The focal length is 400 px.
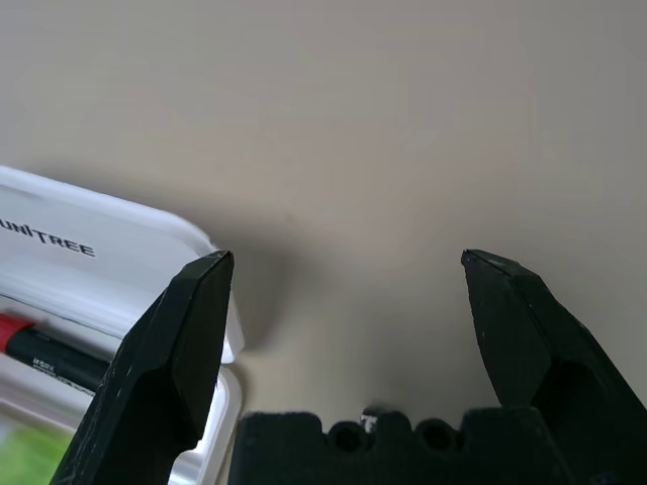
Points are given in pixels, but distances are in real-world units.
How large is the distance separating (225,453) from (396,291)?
11.3 centimetres

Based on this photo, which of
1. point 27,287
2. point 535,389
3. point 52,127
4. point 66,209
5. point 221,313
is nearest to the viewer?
point 535,389

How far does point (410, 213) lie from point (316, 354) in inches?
3.41

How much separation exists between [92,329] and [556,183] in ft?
0.83

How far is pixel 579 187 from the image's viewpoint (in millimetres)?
199

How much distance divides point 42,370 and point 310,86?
214mm

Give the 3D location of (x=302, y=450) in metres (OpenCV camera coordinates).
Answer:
(-0.002, 0.030, 0.056)

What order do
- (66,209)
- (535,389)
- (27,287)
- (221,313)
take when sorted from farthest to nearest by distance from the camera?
(27,287) > (66,209) > (221,313) > (535,389)

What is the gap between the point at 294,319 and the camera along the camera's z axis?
203mm

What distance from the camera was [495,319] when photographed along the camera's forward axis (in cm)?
9.9

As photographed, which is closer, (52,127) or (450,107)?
(450,107)

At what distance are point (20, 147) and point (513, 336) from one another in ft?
1.03

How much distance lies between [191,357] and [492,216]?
0.17 m

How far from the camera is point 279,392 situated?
0.19 m

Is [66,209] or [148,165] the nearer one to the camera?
[66,209]

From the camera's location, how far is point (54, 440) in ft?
0.63

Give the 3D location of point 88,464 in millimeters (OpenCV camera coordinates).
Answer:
(-35, 34, 60)

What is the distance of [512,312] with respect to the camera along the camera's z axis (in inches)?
3.59

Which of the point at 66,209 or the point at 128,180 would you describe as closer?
the point at 66,209

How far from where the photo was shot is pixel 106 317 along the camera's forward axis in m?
0.20

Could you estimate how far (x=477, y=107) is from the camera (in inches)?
8.73

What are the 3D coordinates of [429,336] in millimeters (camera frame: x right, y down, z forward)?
(53, 45, 189)

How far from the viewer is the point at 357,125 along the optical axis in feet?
0.75
